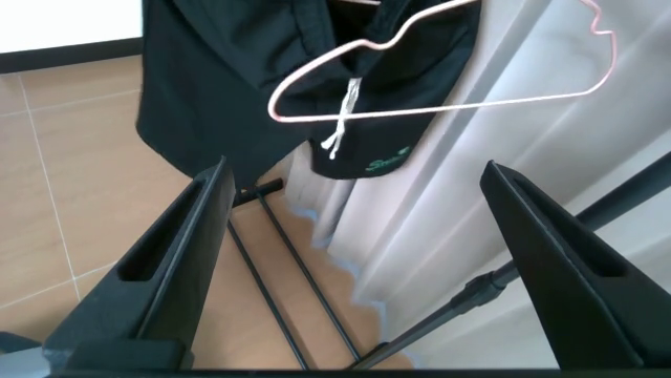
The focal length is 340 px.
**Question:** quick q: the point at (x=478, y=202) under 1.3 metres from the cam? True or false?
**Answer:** True

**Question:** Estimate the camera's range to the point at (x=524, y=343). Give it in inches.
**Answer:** 28.6 inches

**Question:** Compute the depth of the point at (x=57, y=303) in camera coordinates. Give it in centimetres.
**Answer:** 99.7 centimetres

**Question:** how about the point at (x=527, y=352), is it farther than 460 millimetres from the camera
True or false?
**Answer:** True

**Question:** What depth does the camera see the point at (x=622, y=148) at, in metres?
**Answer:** 0.469 metres

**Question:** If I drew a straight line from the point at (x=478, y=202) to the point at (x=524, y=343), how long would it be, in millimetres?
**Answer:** 328 millimetres

